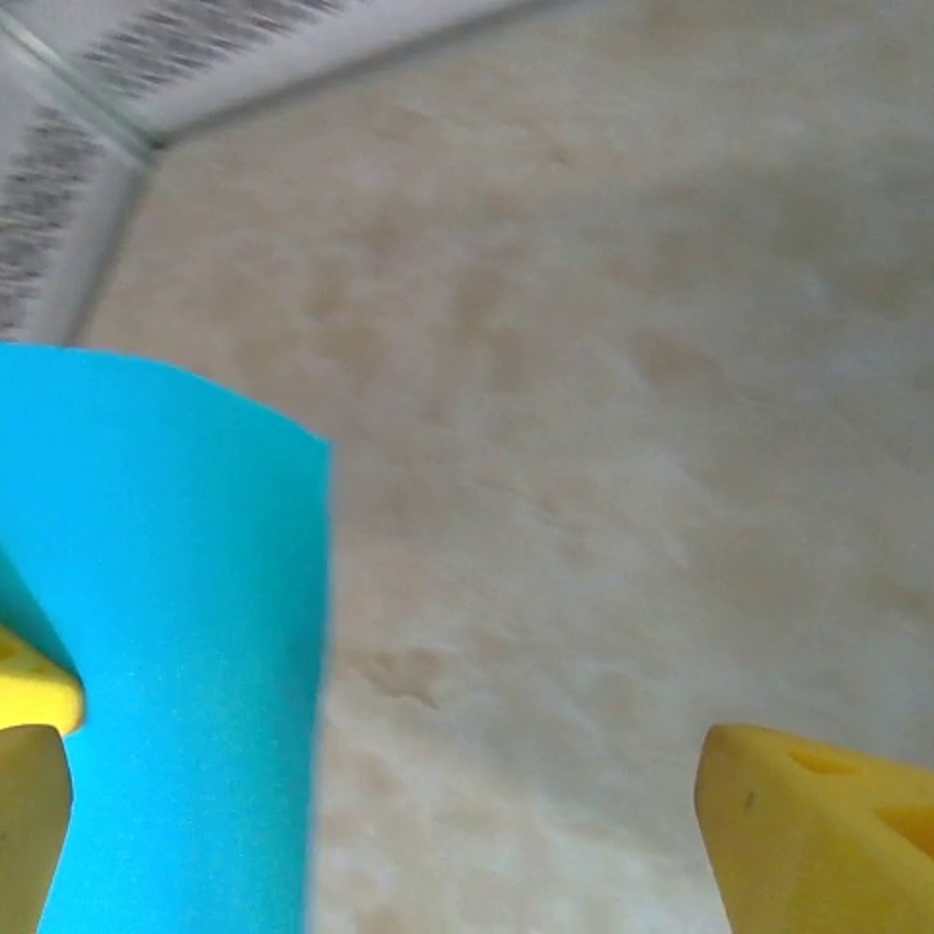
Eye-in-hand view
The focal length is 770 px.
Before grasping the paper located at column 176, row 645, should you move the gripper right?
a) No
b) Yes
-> a)
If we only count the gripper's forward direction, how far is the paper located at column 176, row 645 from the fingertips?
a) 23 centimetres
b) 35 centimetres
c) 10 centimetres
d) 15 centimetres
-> c)
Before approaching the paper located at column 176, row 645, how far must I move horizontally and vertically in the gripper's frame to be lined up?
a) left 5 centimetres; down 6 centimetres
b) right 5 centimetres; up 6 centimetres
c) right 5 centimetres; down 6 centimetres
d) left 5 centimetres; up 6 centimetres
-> a)
